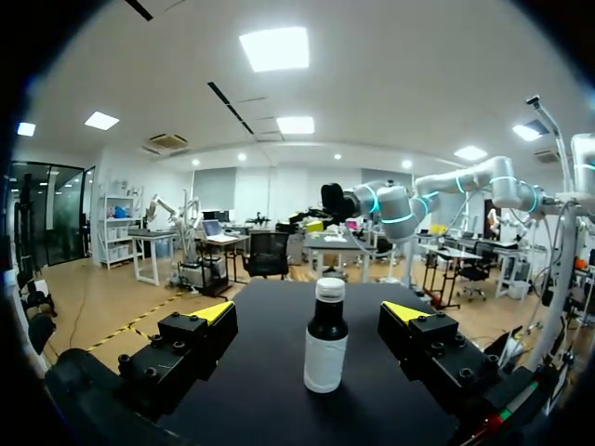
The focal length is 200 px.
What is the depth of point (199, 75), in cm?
123.3
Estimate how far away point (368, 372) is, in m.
0.29
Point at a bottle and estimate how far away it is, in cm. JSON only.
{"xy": [327, 329], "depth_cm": 24.7}
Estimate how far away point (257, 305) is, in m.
0.58
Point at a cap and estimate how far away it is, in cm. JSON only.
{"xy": [329, 287], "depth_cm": 25.4}
